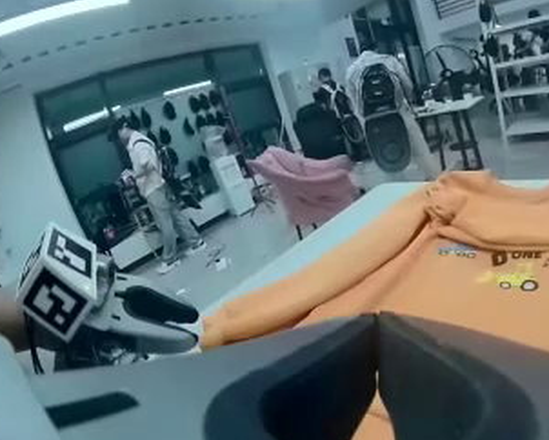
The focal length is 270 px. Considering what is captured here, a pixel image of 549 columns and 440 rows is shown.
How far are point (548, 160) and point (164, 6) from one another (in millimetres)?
4560

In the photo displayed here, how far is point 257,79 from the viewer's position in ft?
15.09

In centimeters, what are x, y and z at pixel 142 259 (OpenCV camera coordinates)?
(-175.2, 52.6, 378.9)

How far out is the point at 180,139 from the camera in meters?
4.23

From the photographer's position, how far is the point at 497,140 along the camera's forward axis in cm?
259.6

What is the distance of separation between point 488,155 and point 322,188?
2.09 metres

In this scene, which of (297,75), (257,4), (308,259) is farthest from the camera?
(297,75)

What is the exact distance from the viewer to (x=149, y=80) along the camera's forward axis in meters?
3.92

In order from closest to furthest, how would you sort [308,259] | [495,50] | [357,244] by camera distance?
[357,244]
[308,259]
[495,50]

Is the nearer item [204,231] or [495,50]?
[495,50]

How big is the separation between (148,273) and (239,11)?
372.1 centimetres

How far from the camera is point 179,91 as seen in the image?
4123mm

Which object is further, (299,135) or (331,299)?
(299,135)

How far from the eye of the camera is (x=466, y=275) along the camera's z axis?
271mm

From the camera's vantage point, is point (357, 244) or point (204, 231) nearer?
point (357, 244)

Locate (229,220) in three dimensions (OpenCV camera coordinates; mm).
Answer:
(-636, 16, 4133)

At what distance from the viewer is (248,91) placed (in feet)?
14.97

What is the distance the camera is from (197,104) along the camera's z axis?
4.26 metres

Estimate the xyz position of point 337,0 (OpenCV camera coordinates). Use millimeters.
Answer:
(758, -3530, 3573)

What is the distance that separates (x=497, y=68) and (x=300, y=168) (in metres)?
2.55

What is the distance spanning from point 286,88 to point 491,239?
181.38 inches

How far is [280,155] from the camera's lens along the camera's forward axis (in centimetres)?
236.2

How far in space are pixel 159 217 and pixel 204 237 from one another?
73.1cm
